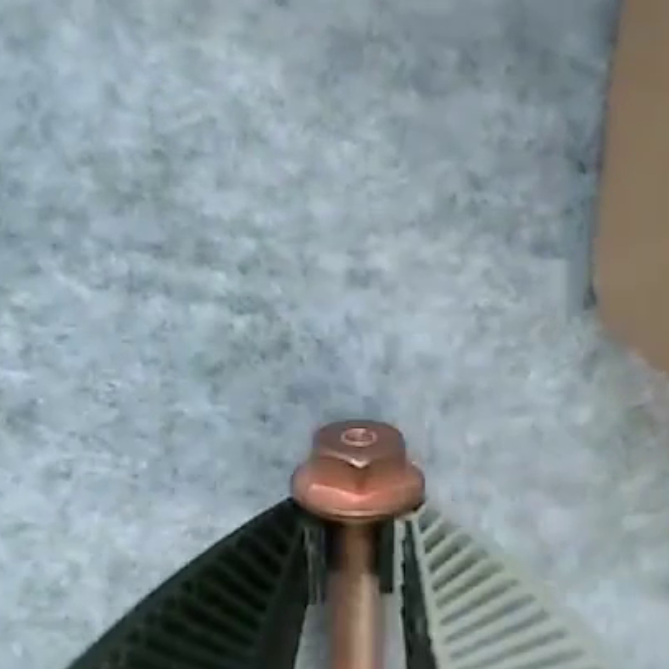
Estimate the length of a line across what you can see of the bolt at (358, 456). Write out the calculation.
Actual span ≈ 1.6 cm
Opposite edges: (358, 421), (358, 521)
Span in the image = 521 - 421 = 100 px
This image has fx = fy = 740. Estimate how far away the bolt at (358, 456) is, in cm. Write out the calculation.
Depth = focal length × actual span / span in the image = 740 × 1.6 / 100 = 11.8 cm
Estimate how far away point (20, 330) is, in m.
0.119
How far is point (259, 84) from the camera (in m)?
0.107
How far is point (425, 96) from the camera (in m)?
0.107
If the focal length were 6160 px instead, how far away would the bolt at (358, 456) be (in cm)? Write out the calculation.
Depth = focal length × actual span / span in the image = 6160 × 1.6 / 100 = 98.6 cm
